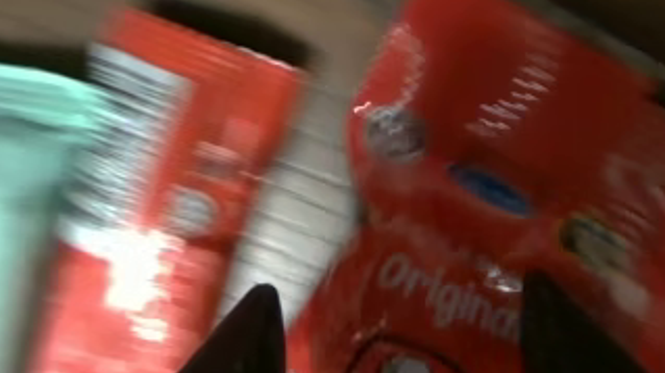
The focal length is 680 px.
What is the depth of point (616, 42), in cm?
10.9
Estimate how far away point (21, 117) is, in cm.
11.3
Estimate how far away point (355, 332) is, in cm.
10.1
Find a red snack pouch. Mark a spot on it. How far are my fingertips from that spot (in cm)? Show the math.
Where the fingertips would meet: pixel (384, 338), depth: about 9.5 cm
Red snack pouch: pixel (205, 94), depth: about 11.1 cm
Forward = object depth - fingertip depth = 11.1 - 9.5 = 1.6 cm
Right of the fingertips: about -3.0 cm
Down from the fingertips: about -3.4 cm
Straight-line distance = sqrt(forward^2 + right^2 + down^2) = sqrt(1.6^2 + (-3.0)^2 + (-3.4)^2) = 4.8 cm
